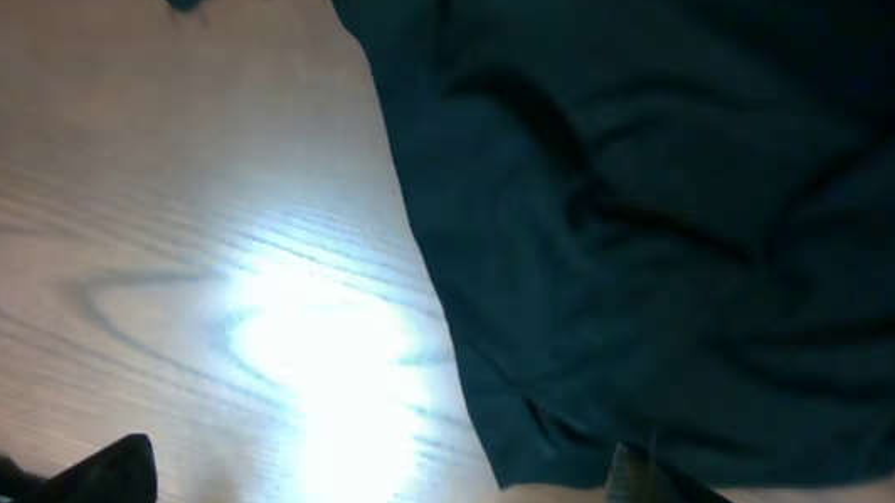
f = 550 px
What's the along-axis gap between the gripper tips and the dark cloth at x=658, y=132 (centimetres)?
21.9cm
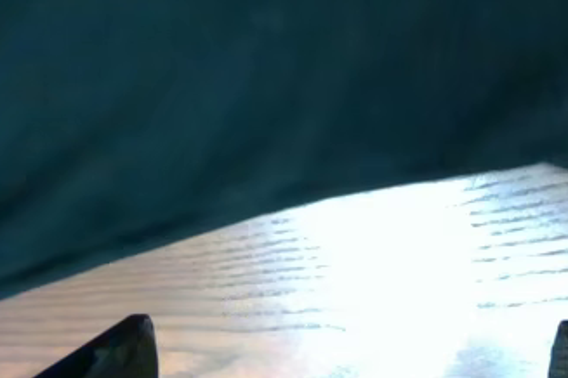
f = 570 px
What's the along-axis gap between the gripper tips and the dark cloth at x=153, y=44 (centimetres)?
14.6cm
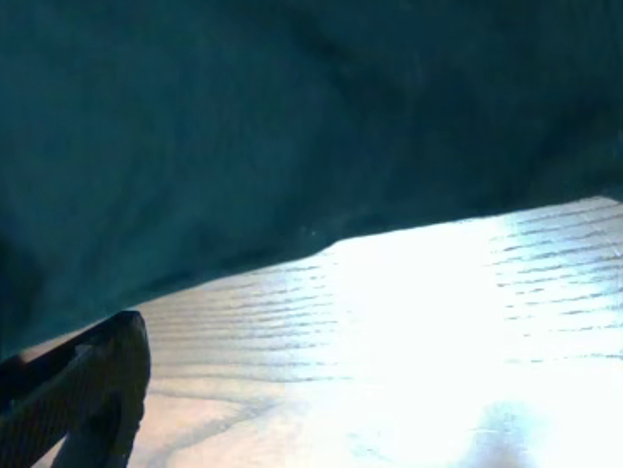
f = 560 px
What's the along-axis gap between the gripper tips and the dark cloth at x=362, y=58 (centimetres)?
14.0cm
